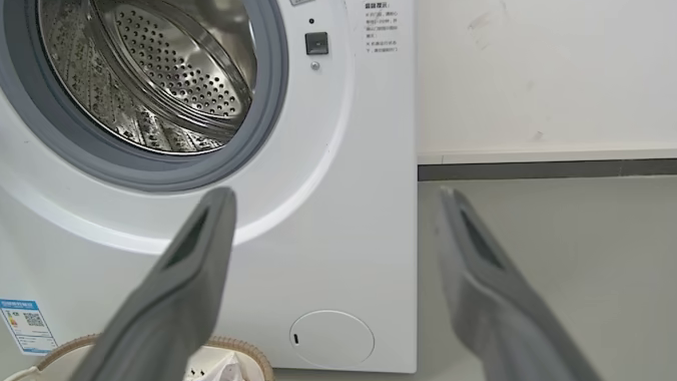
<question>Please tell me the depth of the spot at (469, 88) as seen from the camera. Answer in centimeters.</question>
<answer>109.7 centimetres</answer>
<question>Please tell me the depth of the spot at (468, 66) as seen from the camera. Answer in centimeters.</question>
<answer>107.2 centimetres</answer>
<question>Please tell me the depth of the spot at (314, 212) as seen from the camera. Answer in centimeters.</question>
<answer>56.3 centimetres</answer>
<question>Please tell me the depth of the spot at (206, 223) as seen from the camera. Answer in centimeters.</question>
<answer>9.8 centimetres</answer>
